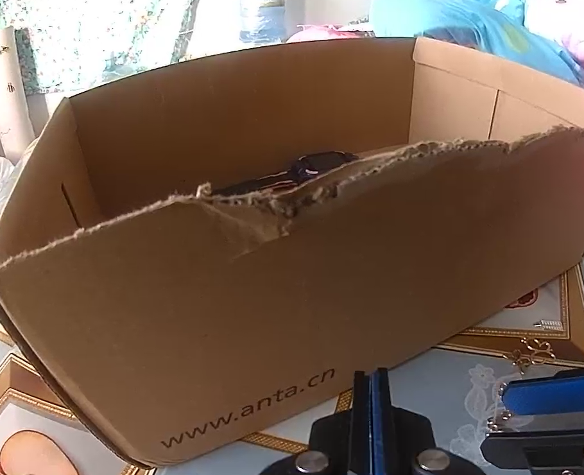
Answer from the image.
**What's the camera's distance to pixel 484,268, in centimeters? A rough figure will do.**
It's roughly 16 cm from the lens.

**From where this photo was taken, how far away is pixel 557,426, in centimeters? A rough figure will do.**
Its depth is about 13 cm.

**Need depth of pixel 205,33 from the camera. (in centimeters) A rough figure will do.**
Depth: 185 cm.

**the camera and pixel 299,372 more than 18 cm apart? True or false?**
false

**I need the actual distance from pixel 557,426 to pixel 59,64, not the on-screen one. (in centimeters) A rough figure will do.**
I'd say 219 cm.

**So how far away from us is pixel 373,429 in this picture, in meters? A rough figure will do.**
The camera is 0.08 m from pixel 373,429.

